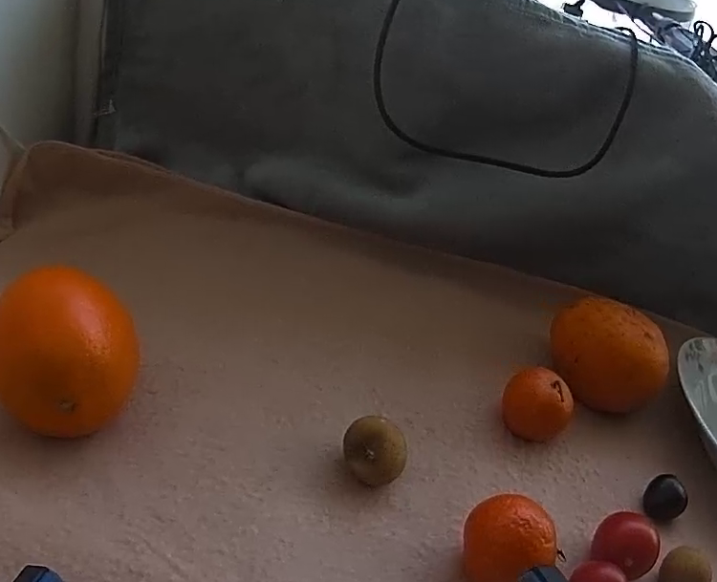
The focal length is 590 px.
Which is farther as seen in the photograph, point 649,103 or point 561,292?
point 561,292

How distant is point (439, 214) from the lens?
0.379 m

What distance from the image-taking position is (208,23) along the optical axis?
0.345 m

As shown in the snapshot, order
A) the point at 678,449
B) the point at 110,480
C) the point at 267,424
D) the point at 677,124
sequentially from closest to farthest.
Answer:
the point at 110,480, the point at 267,424, the point at 678,449, the point at 677,124

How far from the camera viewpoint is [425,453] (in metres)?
0.256

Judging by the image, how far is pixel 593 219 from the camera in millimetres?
363

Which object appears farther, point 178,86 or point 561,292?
point 561,292

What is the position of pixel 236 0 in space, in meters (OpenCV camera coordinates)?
(-0.070, -0.189, 0.338)

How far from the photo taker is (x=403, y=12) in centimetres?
32.0

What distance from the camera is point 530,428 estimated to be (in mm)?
275

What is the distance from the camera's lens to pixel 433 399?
0.289m

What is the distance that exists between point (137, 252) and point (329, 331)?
12.4 centimetres

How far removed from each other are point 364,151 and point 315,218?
56mm

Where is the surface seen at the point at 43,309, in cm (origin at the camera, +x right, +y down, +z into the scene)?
(-11.7, 0.3, 19.8)

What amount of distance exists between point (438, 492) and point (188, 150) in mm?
282

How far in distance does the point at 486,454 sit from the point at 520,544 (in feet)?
0.267

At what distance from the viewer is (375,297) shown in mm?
352

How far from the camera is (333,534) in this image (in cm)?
20.6

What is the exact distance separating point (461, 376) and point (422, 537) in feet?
0.365

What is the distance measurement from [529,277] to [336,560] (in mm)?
263

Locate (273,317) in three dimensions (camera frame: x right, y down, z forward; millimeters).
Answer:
(-45, 14, 311)

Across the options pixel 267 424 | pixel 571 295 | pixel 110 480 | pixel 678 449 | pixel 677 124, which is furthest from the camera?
pixel 571 295
